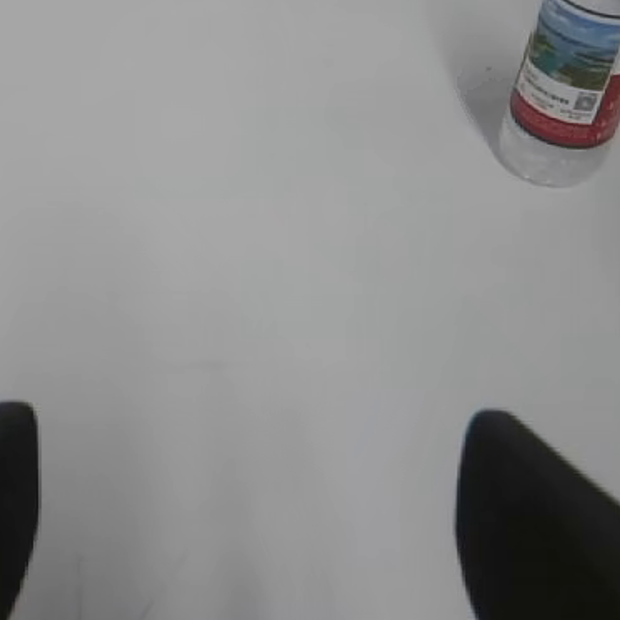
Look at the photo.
Question: Where does the bottle at <587, 40> sit relative to the end effector, in its frame, along all three axes, in cm? Format: JSON Positive means right and up and forward.
Answer: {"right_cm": 17.2, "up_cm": 1.7, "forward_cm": 33.3}

